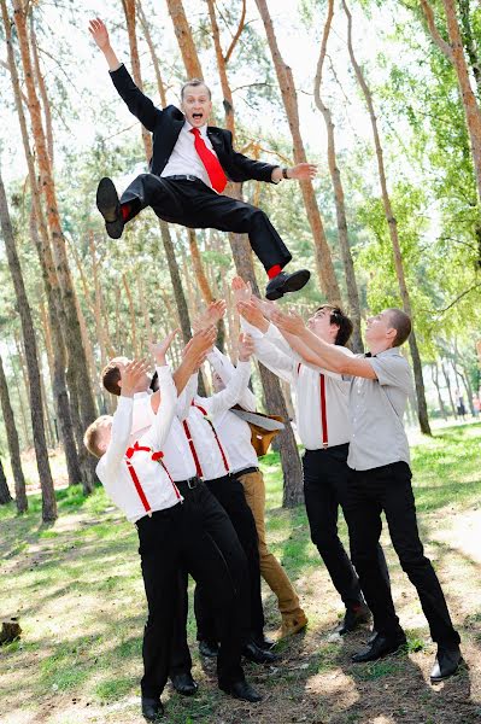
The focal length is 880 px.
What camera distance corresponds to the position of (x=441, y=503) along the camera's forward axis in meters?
10.0

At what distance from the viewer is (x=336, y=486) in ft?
17.9

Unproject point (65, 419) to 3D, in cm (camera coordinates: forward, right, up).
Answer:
(1738, -347, -114)

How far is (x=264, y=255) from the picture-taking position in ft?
15.4

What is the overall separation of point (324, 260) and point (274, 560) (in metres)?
8.93

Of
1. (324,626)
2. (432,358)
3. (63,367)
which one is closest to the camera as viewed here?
(324,626)

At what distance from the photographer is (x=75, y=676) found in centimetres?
603

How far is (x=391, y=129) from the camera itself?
70.1ft

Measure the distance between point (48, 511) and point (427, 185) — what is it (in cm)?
1258

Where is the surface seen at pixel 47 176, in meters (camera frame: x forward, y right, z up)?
(15.56, -3.43, 3.29)

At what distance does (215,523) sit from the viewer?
16.2ft

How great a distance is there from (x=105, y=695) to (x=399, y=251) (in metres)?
16.3

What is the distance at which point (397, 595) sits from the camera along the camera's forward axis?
6.50 m

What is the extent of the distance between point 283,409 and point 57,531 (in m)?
4.61

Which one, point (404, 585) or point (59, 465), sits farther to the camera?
point (59, 465)

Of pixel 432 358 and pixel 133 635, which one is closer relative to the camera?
pixel 133 635

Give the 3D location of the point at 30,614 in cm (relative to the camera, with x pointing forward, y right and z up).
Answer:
(819, -196, -236)

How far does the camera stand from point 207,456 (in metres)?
5.57

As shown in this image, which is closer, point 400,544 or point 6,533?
point 400,544

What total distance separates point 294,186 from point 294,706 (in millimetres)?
18918

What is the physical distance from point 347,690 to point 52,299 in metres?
14.8

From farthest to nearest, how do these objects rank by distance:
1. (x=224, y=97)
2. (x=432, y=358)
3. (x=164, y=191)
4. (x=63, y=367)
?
(x=432, y=358) → (x=63, y=367) → (x=224, y=97) → (x=164, y=191)

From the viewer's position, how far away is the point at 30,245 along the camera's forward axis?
3166cm
